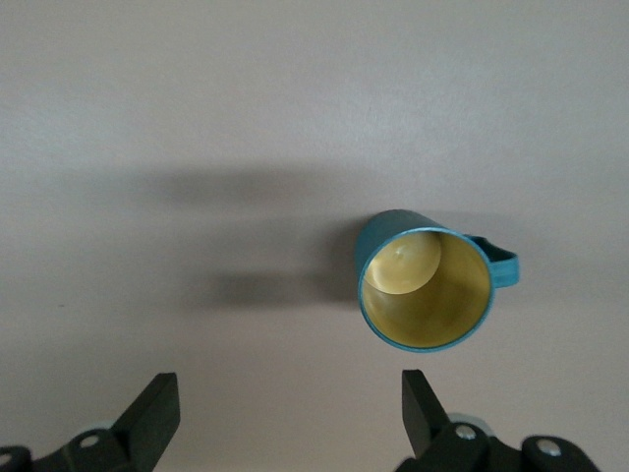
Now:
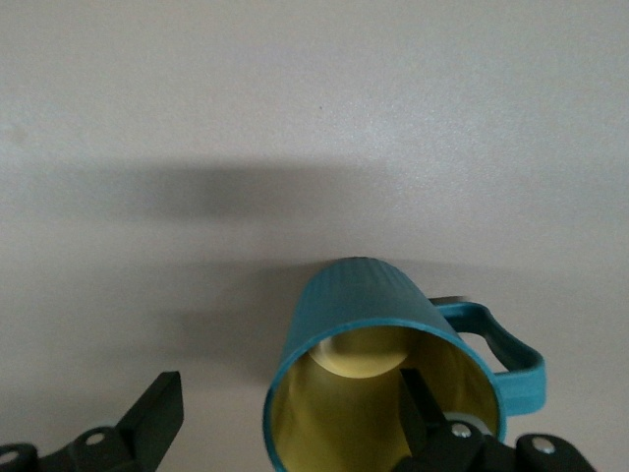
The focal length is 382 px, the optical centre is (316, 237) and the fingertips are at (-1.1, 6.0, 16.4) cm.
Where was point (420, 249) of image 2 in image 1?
[438, 202]
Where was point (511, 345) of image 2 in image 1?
[498, 251]
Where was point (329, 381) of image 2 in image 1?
[386, 299]
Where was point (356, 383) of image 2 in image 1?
[404, 297]
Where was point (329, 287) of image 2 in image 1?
[371, 231]
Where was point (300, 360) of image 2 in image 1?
[365, 284]
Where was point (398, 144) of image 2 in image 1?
[422, 131]
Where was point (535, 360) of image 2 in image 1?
[512, 255]
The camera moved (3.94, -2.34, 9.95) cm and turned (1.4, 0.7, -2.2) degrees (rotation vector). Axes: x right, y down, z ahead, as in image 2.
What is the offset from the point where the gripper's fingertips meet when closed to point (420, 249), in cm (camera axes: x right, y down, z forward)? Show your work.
In image 1: (438, 202)
Lens distortion: small
With the camera's turn undone = (438, 202) rotated by (-1.4, -0.7, 2.2) degrees = (434, 216)
Shift in y = 216 − 249 = -33 px
Pixels from centre = 216 − 237 = -21 px
Depth = (focal length × move down − pixels from centre × move ahead) / shift = (382 × (-2.34) − (-21) × 9.95) / (-33) = (-893.88 − (-208.95)) / (-33) = -684.93 / (-33) = 20.8 cm
Right of the camera = (x − centre x) × depth / focal length = (420 − 316) × 20.8 / 382 = 5.7 cm
Down from the camera = (y − centre y) × depth / focal length = (249 − 237) × 20.8 / 382 = 0.7 cm
Offset = (right, down, depth) − fingertips = (5.7, 0.7, 20.8) − (-1.1, 6.0, 16.4) = (6.8, -5.3, 4.4) cm
Between the fingers? no
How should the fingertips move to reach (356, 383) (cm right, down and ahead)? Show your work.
In image 1: (404, 297)
Lens distortion: small
With the camera's turn undone = (404, 297) rotated by (-1.4, -0.7, 2.2) degrees = (397, 310)
Shift in y = 310 − 383 = -73 px
Pixels from centre = 310 − 237 = 73 px
Depth = (focal length × move down − pixels from centre × move ahead) / shift = (382 × (-2.34) − 73 × 9.95) / (-73) = (-893.88 − 726.35) / (-73) = -1620.23 / (-73) = 22.2 cm
Right of the camera = (x − centre x) × depth / focal length = (356 − 316) × 22.2 / 382 = 2.3 cm
Down from the camera = (y − centre y) × depth / focal length = (383 − 237) × 22.2 / 382 = 8.5 cm
Offset = (right, down, depth) − fingertips = (2.3, 8.5, 22.2) − (-1.1, 6.0, 16.4) = (3.4, 2.5, 5.8) cm
Between the fingers? no
